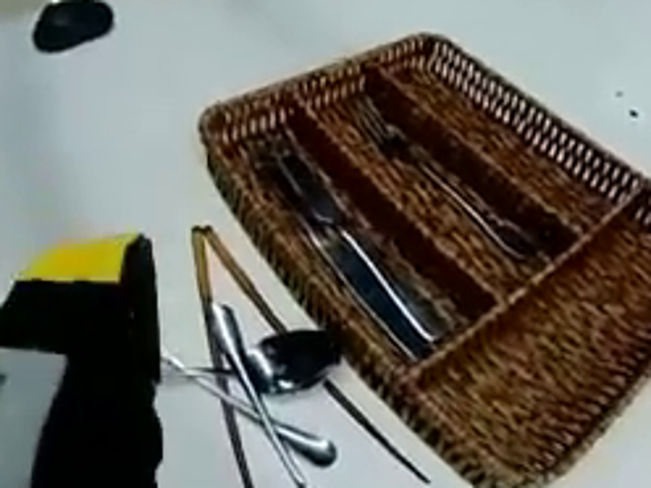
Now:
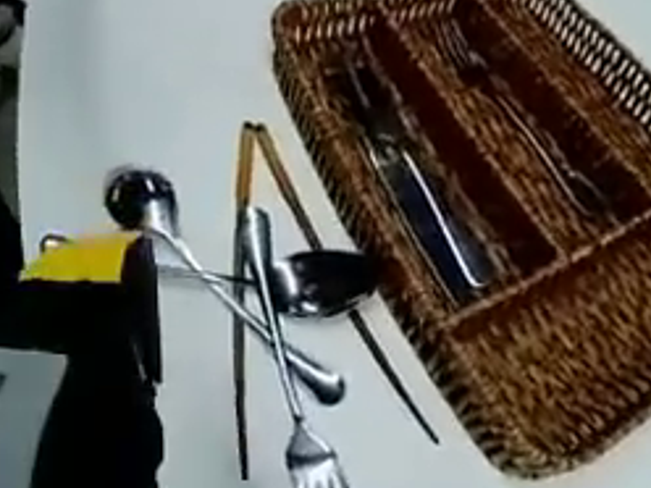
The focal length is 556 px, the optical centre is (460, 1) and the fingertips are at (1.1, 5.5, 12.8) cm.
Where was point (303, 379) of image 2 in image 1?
[296, 448]
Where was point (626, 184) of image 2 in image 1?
[549, 224]
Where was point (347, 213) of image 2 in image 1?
[302, 296]
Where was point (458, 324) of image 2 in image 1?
[419, 375]
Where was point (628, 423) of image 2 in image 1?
[592, 435]
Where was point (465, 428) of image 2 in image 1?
[449, 465]
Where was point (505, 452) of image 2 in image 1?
[487, 479]
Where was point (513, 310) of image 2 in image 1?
[466, 355]
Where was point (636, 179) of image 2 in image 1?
[557, 219]
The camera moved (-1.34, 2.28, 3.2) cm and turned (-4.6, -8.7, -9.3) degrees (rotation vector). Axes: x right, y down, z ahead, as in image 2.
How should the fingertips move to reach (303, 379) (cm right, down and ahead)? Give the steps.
Same point in image 1: (296, 448)
Lens distortion: too large to triangulate
Estimated depth ≈ 23.2 cm
Right of the camera ≈ -8.2 cm
Down from the camera ≈ 19.8 cm
From the fingertips = (right, down, depth) - fingertips = (-8.2, 19.8, 23.2) - (1.1, 5.5, 12.8) = (-9.3, 14.3, 10.4) cm
Would closing now pinch that exact spot? no
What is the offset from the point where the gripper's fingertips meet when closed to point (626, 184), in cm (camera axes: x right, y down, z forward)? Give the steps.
Same point in image 1: (549, 224)
Lens distortion: too large to triangulate
Estimated depth ≈ 34.7 cm
Right of the camera ≈ 11.1 cm
Down from the camera ≈ 12.4 cm
From the fingertips = (right, down, depth) - fingertips = (11.1, 12.4, 34.7) - (1.1, 5.5, 12.8) = (10.0, 6.9, 21.9) cm
Would closing now pinch that exact spot? no
